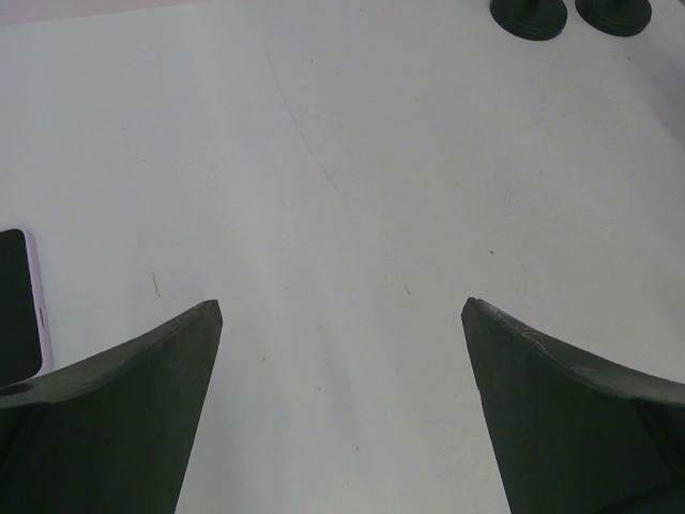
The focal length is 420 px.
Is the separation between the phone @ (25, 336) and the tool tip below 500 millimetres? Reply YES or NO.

YES

